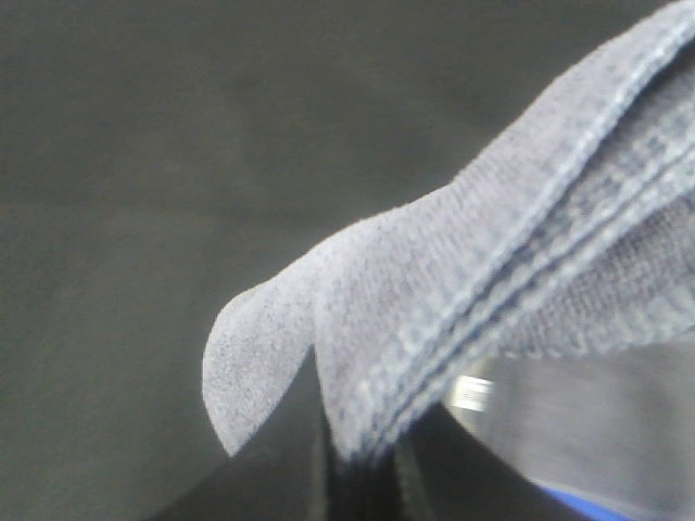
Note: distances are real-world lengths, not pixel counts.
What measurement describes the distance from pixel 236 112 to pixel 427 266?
54.6 cm

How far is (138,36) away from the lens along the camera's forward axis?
0.647 m

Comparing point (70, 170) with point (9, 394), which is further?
point (70, 170)

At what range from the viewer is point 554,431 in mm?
445

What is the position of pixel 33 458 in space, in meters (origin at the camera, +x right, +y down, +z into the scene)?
(-0.273, 0.188, 0.476)

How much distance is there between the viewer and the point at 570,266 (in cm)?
8.1

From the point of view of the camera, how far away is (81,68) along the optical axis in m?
0.634

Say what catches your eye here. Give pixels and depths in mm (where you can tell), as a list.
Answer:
- dark table (131, 163): 582 mm
- folded towel (478, 294)

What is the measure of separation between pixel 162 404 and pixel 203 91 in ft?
1.103

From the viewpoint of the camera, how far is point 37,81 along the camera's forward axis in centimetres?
63.2

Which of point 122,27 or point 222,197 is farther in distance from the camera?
point 122,27

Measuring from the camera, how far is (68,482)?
466 mm

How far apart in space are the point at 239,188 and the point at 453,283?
49.8cm

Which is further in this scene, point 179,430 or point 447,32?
point 447,32

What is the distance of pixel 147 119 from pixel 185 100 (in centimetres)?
4.7

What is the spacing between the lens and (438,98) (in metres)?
0.586

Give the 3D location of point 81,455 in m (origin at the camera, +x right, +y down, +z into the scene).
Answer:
(-0.229, 0.184, 0.473)

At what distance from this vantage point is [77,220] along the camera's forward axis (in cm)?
56.0
